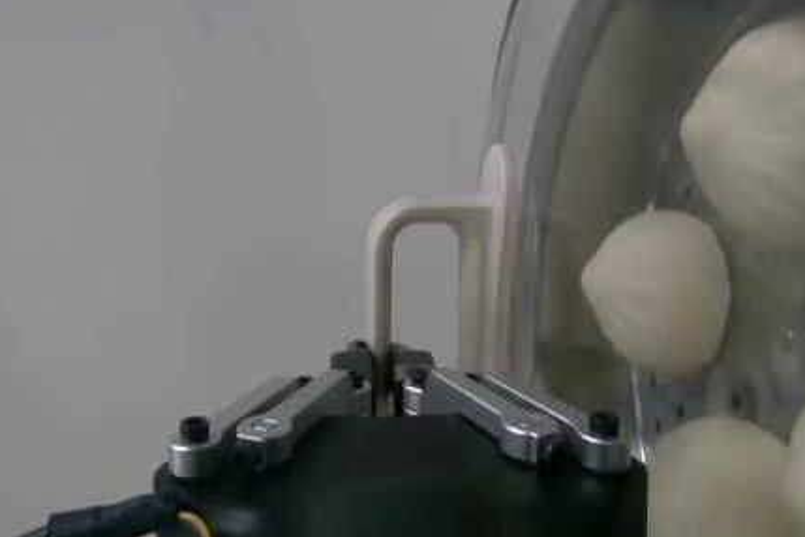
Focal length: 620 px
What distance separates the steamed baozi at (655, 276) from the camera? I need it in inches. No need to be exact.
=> 11
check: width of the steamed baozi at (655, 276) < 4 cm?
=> No
